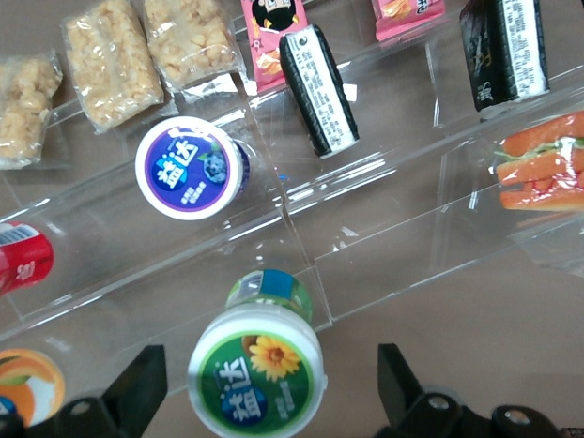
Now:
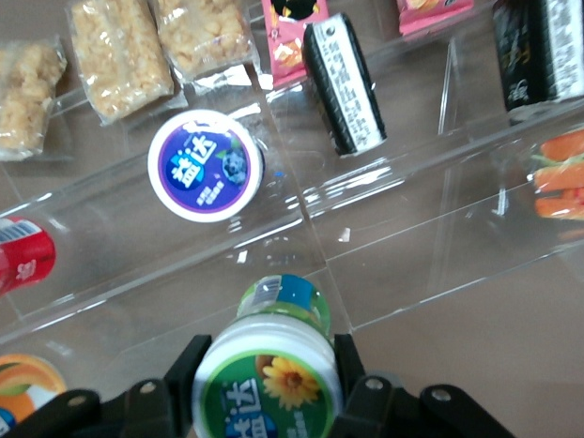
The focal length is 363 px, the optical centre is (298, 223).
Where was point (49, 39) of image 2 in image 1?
[45, 54]
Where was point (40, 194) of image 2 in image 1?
[39, 200]
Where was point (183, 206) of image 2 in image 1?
[169, 206]
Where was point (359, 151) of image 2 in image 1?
[333, 151]
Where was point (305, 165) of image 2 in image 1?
[292, 167]
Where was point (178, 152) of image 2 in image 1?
[163, 156]
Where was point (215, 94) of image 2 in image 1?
[204, 101]
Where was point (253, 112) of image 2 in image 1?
[237, 117]
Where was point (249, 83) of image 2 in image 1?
[235, 91]
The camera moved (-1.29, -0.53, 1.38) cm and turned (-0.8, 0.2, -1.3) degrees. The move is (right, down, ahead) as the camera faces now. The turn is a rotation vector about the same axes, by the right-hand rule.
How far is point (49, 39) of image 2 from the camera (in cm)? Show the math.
Match in image 1: (45, 54)
Lens distortion: small
With the camera's turn undone = (45, 54) rotated by (0.8, -0.2, 1.3) degrees = (45, 42)
Disparity in x = 45 - 49 = -4 px, too small to triangulate
Estimated depth ≈ 32.2 cm
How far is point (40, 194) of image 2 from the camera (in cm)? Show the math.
Match in image 1: (39, 200)
Lens distortion: small
With the camera's turn undone = (39, 200) rotated by (0.8, -0.2, 1.3) degrees = (37, 189)
Disparity in y = 189 - 194 = -5 px, too small to triangulate
Estimated depth ≈ 34.3 cm
